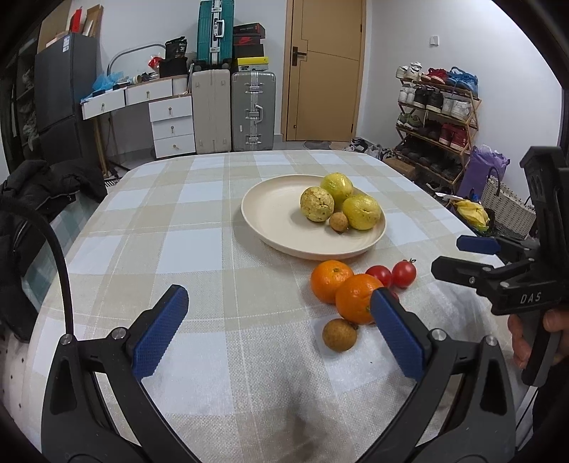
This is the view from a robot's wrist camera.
Reading the photo row by row from the top, which of the wrinkled green-yellow fruit at [317, 203] or the orange at [330, 274] would you reach first?
1. the wrinkled green-yellow fruit 2. the orange

1

Printing this photo line by line beginning at the top, would the orange at [330, 274] start printing earlier than the wrinkled green-yellow fruit at [317, 203]?
1. no 2. yes

1

To focus on the orange at [330, 274] instead of the wrinkled green-yellow fruit at [317, 203], should a photographer set the lens farther or nearer?
1. farther 2. nearer

2

